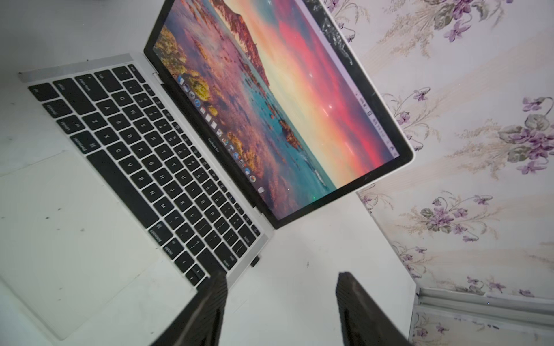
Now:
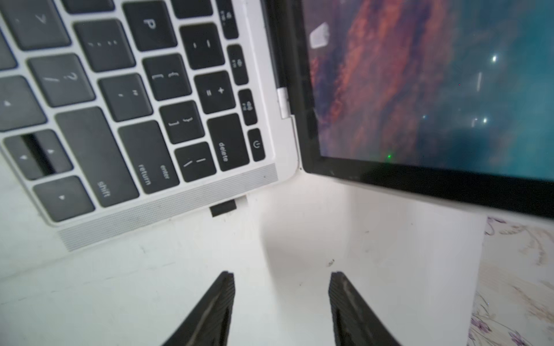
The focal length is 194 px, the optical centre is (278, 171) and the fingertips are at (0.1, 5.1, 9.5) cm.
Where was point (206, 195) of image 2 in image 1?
[247, 259]
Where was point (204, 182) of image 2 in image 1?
[245, 254]
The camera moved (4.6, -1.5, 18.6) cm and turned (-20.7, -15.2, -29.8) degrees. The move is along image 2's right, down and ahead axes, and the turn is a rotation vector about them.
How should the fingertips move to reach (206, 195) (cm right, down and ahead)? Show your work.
Match in image 1: (247, 259)
Lens distortion: small, but non-square pixels can throw off triangulation
Estimated depth: about 10.9 cm
Right of the camera: about -4.0 cm
Down from the camera: about 1.2 cm
Offset = (right, down, depth) - fingertips = (-4.0, 1.2, 10.9) - (0.1, 5.1, 9.5) = (-4.1, -3.9, 1.4) cm
Would closing now pinch that exact spot? no
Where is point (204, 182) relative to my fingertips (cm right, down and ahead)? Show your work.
Match in image 1: (245, 254)
Lens distortion: small, but non-square pixels can throw off triangulation
Estimated depth: about 10.7 cm
Right of the camera = (x - centre x) * depth / focal length = (204 - 278) * 10.7 / 194 = -4.1 cm
Down from the camera = (y - centre y) * depth / focal length = (182 - 171) * 10.7 / 194 = 0.6 cm
Offset = (right, down, depth) - fingertips = (-4.1, 0.6, 10.7) - (0.1, 5.1, 9.5) = (-4.2, -4.5, 1.2) cm
Would closing now pinch that exact spot? no
